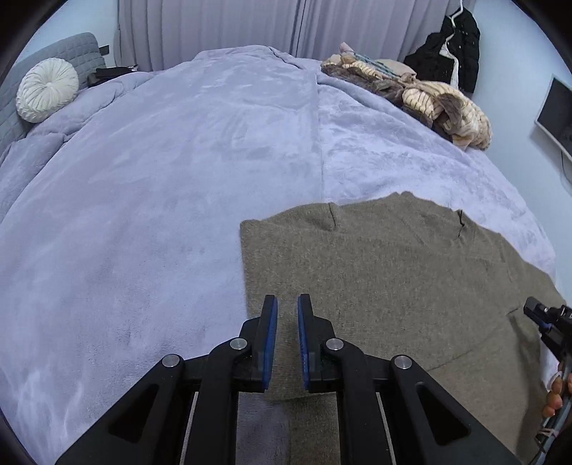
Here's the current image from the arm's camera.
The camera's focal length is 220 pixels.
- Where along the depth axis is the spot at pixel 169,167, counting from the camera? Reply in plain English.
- The distance from the camera to the spot at pixel 169,167 is 23.1 centimeters.
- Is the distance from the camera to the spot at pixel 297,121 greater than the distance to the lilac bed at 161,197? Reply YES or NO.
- YES
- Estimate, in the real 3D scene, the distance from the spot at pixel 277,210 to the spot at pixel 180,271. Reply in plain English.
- The vector from the spot at pixel 277,210 to the spot at pixel 180,271 has a length of 11.5 centimeters.
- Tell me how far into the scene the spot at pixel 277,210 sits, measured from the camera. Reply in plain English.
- Relative to the camera, the spot at pixel 277,210 sits at a depth of 23.0 centimeters.
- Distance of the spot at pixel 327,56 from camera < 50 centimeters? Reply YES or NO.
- NO
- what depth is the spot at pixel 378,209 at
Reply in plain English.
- Relative to the camera, the spot at pixel 378,209 sits at a depth of 23.7 centimeters.
